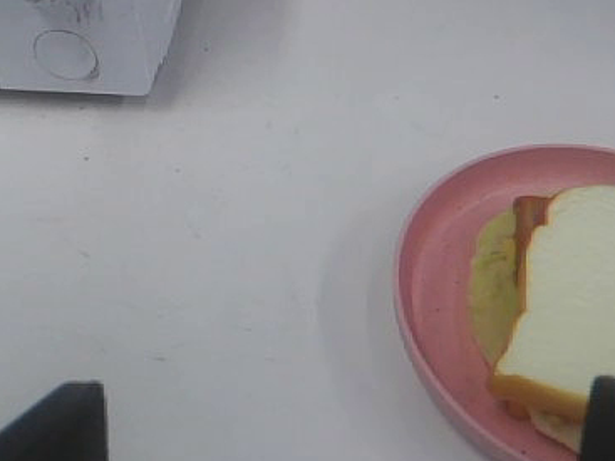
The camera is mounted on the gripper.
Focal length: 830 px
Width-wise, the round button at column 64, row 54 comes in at 3.6 cm.
